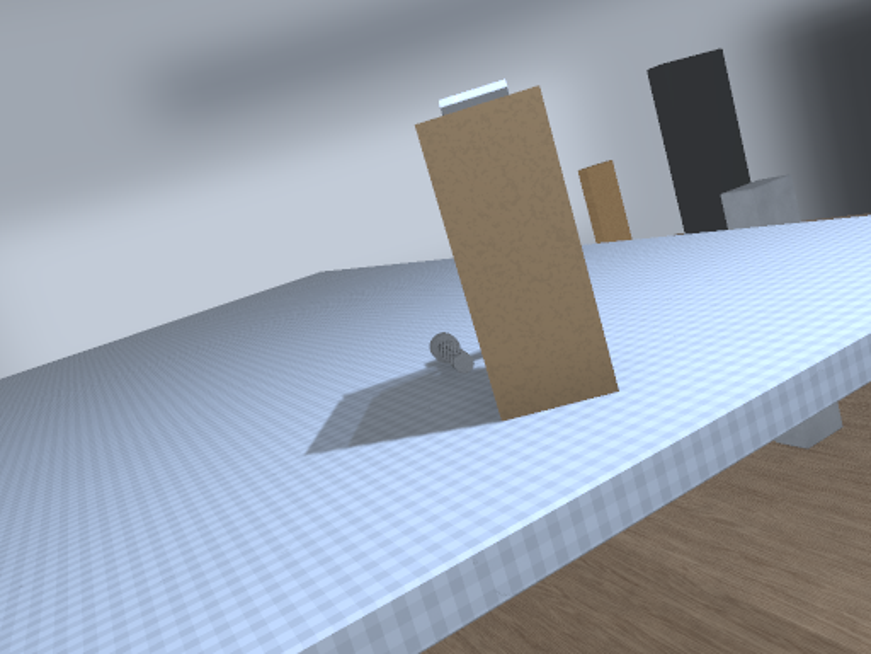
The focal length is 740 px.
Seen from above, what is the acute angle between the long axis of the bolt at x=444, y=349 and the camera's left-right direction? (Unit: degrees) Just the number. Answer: 79
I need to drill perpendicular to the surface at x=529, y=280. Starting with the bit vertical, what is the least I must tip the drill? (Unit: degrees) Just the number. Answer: 90
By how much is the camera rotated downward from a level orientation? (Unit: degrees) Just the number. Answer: 10
